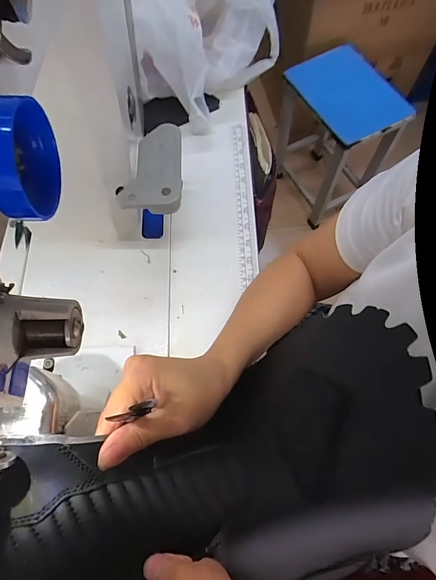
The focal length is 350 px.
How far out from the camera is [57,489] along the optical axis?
206 millimetres

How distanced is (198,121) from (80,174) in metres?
0.248

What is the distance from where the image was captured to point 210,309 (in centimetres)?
44.2

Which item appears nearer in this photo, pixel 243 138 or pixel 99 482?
pixel 99 482

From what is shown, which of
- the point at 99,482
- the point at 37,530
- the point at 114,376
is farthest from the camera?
the point at 114,376

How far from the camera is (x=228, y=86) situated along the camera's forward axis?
21.89 inches

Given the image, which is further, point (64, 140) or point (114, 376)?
point (114, 376)

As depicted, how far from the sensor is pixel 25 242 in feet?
1.479

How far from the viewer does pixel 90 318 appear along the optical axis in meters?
0.422

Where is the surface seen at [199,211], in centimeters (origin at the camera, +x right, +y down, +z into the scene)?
(-2.6, -11.1, 49.8)

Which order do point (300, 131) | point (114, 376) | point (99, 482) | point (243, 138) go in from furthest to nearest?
point (300, 131)
point (243, 138)
point (114, 376)
point (99, 482)

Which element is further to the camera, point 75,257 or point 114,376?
point 75,257

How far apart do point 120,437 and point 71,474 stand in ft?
0.112

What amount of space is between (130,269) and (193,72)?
0.981 ft

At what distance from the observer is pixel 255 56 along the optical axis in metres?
0.544

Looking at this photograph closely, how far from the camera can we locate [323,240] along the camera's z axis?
37.1 centimetres

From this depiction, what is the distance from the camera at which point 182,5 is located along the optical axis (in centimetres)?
51.5

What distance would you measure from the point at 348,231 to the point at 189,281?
0.674 feet

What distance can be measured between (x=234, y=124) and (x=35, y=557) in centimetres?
54.9

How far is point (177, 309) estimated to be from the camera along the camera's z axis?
44.1 centimetres

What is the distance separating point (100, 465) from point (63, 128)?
0.267 m

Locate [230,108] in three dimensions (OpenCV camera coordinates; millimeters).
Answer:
(19, -288, 556)

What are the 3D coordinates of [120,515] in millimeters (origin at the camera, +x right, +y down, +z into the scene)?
(-58, 136, 211)
